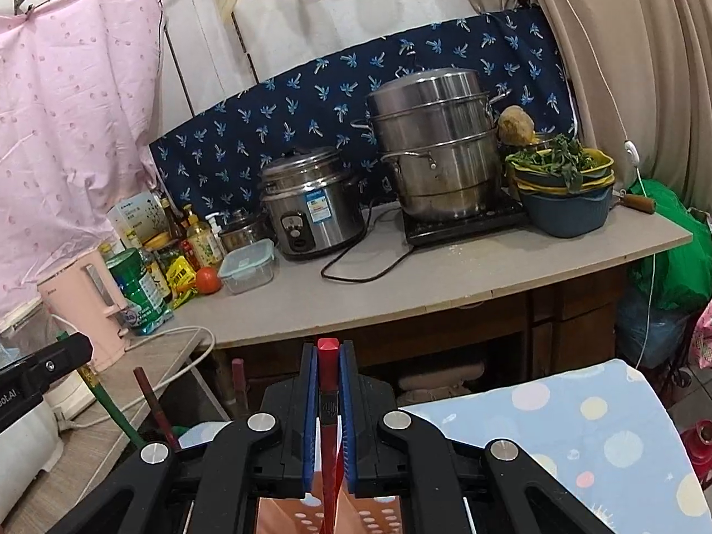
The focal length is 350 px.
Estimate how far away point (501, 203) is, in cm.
70.8
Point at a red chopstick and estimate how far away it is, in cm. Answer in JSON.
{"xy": [160, 419], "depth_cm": 23.1}
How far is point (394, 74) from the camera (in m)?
0.90
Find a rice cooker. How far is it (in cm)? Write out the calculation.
Location: (309, 195)
Edge pixels: (296, 153), (330, 251)
Size in pixels = sqrt((330 - 296)^2 + (251 - 153)^2) = 104 px
True size: about 26.2 cm
Depth = focal length * true size / size in pixels = 350 * 26.2 / 104 = 88.2 cm
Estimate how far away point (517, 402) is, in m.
0.35
